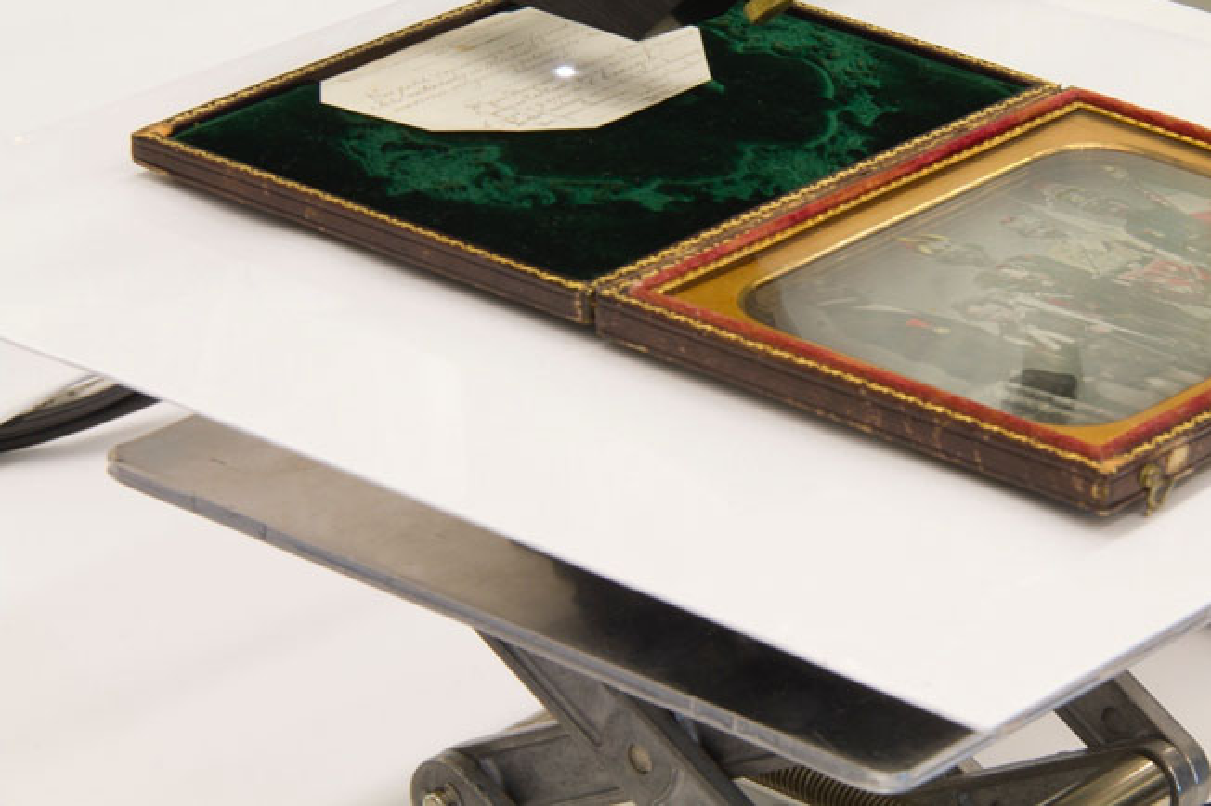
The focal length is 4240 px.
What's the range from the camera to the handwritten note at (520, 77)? Looks like 36.3 inches.
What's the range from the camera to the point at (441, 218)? Looks like 33.6 inches.
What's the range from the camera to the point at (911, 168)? Looks like 34.1 inches.
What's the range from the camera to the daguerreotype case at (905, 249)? Looks like 33.1 inches.
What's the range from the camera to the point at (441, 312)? Looks like 33.1 inches.
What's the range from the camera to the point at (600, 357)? Looks like 32.4 inches.
